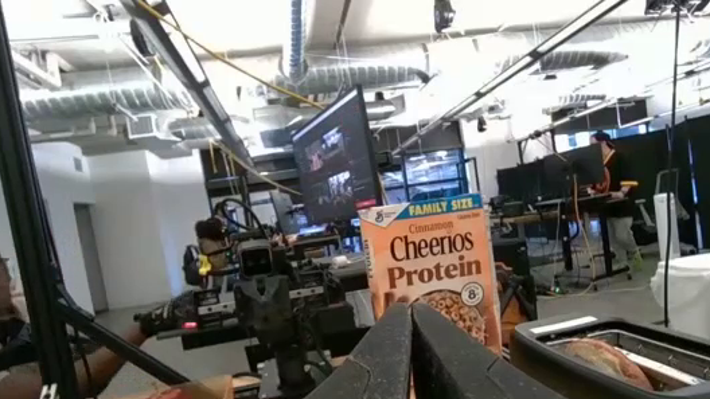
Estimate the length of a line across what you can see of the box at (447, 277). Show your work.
Real size ≈ 21.7 cm
Endpoints: (369, 287), (494, 272)
Size in pixels = √((494 - 369)² + (287 - 272)²) = 126 px
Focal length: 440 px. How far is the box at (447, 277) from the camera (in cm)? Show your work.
Depth = focal length · real size / size in pixels = 440 · 21.7 / 126 = 75.8 cm
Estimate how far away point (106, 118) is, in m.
4.294
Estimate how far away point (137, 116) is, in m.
4.428
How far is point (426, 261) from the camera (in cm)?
72.5
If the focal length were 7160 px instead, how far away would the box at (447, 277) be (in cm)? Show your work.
Depth = focal length · real size / size in pixels = 7160 · 21.7 / 126 = 1233.1 cm
